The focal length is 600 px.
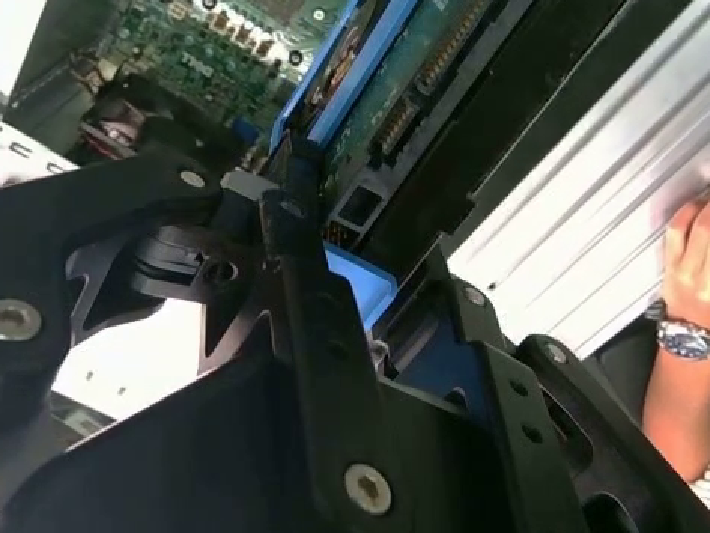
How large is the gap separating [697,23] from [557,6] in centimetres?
41.4

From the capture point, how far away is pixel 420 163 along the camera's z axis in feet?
0.422

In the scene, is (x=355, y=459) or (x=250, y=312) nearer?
(x=355, y=459)

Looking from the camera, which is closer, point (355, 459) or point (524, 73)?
point (355, 459)

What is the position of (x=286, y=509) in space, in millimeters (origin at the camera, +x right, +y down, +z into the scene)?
(-8, 27, 67)

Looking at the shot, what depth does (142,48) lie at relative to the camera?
17.02 inches

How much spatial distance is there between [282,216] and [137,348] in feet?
1.888

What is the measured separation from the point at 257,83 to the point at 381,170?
35.2 cm

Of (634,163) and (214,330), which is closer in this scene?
(214,330)

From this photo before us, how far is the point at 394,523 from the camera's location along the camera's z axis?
0.216 feet

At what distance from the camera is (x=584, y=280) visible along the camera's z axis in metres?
0.582

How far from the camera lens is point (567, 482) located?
0.086 meters

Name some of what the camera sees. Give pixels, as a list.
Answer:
- disk (429, 38)

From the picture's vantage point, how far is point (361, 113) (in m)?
0.146

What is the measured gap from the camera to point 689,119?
486 millimetres

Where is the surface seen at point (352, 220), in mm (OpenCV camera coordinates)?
(-1, -10, 135)

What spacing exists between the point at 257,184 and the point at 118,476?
0.077 meters

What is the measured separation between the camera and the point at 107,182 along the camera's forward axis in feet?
0.317
